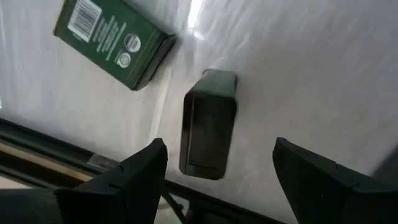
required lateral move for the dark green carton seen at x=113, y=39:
left
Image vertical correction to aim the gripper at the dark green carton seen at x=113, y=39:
up
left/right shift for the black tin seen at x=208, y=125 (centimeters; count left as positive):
+0.5
